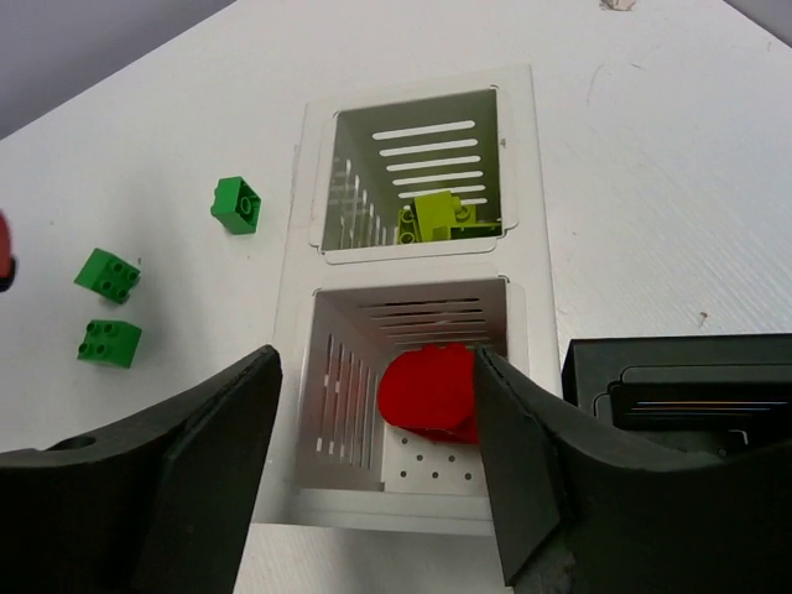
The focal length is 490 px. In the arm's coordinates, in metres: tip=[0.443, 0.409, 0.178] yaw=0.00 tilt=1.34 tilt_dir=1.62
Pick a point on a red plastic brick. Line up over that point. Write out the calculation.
Red plastic brick: at (427, 395)
Where the gripper would land: (423, 418)
Error right in the picture ≈ 0.002 m
Error up in the picture ≈ 0.011 m
Picture right, in the arm's axes = (cos(yaw), sin(yaw)) = (cos(0.00), sin(0.00)) = (1.000, 0.000)
Picture up, in the arm's axes = (-sin(yaw), cos(yaw)) = (0.000, 1.000)
Move = error right · picture right + error up · picture up = 0.002 · (1.000, 0.000) + 0.011 · (0.000, 1.000) = (0.002, 0.011) m
New position = tip + move = (0.443, 0.409) + (0.002, 0.011) = (0.445, 0.420) m
Length of the move = √(0.002² + 0.011²) = 0.011 m
Lined up to begin with (within 0.02 m)? 0.011 < 0.02, so yes
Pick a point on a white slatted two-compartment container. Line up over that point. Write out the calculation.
White slatted two-compartment container: at (415, 269)
Where the gripper would land: (423, 418)
Error right in the picture ≈ 0.009 m
Error up in the picture ≈ 0.042 m
Picture right, in the arm's axes = (cos(yaw), sin(yaw)) = (cos(0.00), sin(0.00)) = (1.000, 0.000)
Picture up, in the arm's axes = (-sin(yaw), cos(yaw)) = (0.000, 1.000)
Move = error right · picture right + error up · picture up = 0.009 · (1.000, 0.000) + 0.042 · (0.000, 1.000) = (0.009, 0.042) m
New position = tip + move = (0.443, 0.409) + (0.009, 0.042) = (0.452, 0.451) m
Length of the move = √(0.009² + 0.042²) = 0.043 m
Lined up to begin with (within 0.02 m)? 0.043 ≥ 0.02, so no
